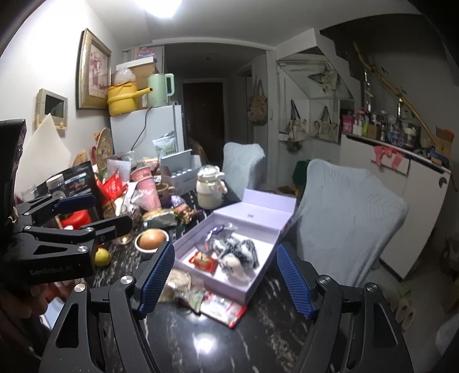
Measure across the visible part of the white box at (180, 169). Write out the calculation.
Real span ≈ 19.9 cm
Endpoints: (176, 153), (187, 192)
Apparent span = √((187 - 176)² + (192 - 153)²) = 41 px
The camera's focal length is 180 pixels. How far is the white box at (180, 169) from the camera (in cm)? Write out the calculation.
Distance = focal length · real span / apparent span = 180 · 19.9 / 41 = 87.4 cm
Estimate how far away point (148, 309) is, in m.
0.07
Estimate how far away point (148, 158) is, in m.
1.09
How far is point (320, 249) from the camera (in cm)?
55.1
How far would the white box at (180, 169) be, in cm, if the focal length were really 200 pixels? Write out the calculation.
Distance = focal length · real span / apparent span = 200 · 19.9 / 41 = 97.1 cm
